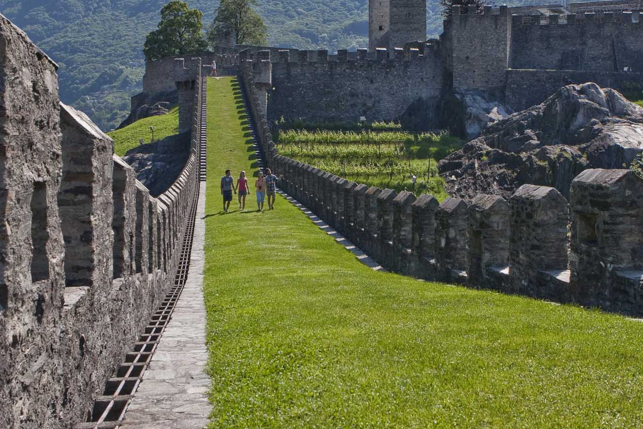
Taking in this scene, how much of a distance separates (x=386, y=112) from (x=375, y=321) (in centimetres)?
4695

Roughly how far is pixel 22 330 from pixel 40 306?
0.38m

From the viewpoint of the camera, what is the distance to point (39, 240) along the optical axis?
5.03 m

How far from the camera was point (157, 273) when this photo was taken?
11855 millimetres

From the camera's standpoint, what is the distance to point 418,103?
5525 centimetres

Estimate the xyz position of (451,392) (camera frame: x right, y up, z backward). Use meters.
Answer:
(0.80, -1.09, -5.63)

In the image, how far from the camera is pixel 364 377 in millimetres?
6272

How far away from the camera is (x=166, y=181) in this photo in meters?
38.4

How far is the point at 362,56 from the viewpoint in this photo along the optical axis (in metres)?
54.9

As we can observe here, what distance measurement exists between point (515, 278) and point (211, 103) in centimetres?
4023

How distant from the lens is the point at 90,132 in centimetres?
605

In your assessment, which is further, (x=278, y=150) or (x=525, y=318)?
(x=278, y=150)

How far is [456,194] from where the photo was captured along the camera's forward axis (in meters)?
37.6

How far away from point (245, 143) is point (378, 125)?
538 inches

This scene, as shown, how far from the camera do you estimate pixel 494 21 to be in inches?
2112

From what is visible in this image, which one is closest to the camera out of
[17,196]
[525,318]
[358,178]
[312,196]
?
[17,196]

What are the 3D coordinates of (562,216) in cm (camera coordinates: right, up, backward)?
(282, -2, -1044)

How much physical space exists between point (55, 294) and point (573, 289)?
20.7ft

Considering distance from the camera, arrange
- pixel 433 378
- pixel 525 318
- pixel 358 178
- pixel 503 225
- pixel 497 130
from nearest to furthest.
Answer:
1. pixel 433 378
2. pixel 525 318
3. pixel 503 225
4. pixel 358 178
5. pixel 497 130

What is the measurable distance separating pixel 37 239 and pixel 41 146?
1.70ft

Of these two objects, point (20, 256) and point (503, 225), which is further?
point (503, 225)

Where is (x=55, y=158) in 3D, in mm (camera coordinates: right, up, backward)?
(-1487, 319, -5215)

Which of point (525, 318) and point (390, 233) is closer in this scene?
point (525, 318)
